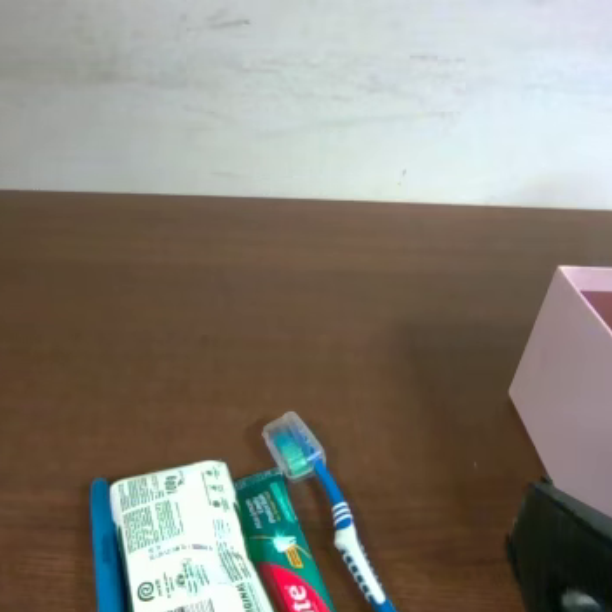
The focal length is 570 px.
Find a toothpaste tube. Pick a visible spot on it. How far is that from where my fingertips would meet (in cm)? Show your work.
Where the fingertips would meet: at (238, 516), depth ≈ 9.5 cm
Toothpaste tube: at (194, 584), depth ≈ 21.9 cm
Ahead = object depth − fingertip depth = 21.9 − 9.5 = 12.4 cm
Right of the fingertips ≈ -1.8 cm
Down from the fingertips ≈ 7.1 cm
Straight-line distance = √(ahead² + right² + down²) = √(12.4² + (-1.8)² + 7.1²) = 14.4 cm
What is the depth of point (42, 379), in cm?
36.3
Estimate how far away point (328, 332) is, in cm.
41.1
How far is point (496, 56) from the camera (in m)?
0.521
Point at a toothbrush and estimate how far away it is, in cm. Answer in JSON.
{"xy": [295, 445], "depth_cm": 30.4}
